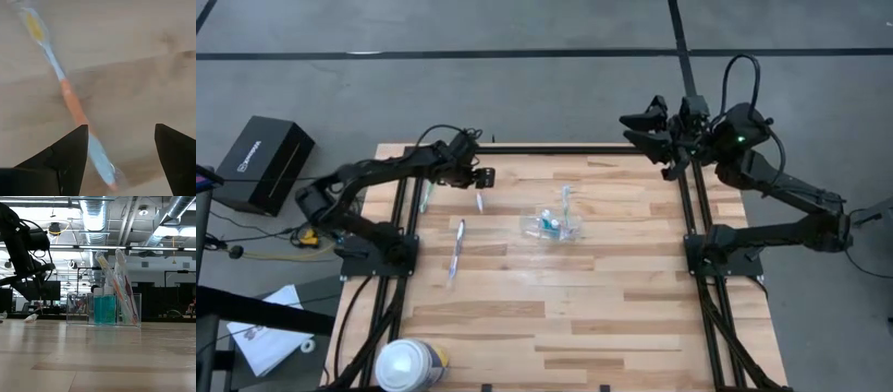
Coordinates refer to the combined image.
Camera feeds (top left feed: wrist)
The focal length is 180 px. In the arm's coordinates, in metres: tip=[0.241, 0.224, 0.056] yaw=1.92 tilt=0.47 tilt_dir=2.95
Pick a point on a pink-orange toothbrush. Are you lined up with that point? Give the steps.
Pink-orange toothbrush: pixel (66, 93)
Spot straight below the gripper: (100, 122)
Gap right in the image ≈ -0.034 m
Gap up in the image ≈ 0.028 m
Image right, in the arm's axes = (cos(yaw), sin(yaw)) = (cos(1.92), sin(1.92)) = (-0.342, 0.940)
Image up, in the arm's axes = (-sin(yaw), cos(yaw)) = (-0.940, -0.342)
Move = gap right × image right + gap up × image up = -0.034 × (-0.342, 0.940) + 0.028 × (-0.940, -0.342) = (-0.015, -0.042) m
Target = tip + move = (0.241, 0.224) + (-0.015, -0.042) = (0.226, 0.182) m
Distance to move = √((-0.015)² + (-0.042)²) = 0.045 m
Lined up (within 0.02 m)? 0.045 ≥ 0.02, so no
